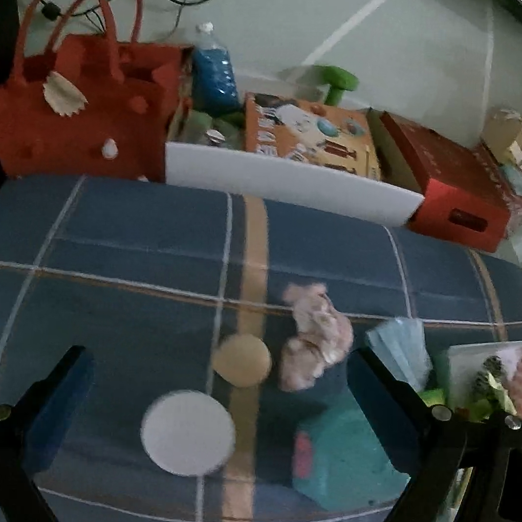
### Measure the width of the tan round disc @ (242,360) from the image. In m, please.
0.051

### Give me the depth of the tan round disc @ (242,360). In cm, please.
25.5

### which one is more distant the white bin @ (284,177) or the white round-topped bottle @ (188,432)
white bin

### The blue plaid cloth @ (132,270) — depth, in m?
0.300

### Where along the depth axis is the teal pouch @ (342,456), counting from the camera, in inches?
6.2

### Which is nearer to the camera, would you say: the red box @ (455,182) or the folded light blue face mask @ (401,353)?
folded light blue face mask

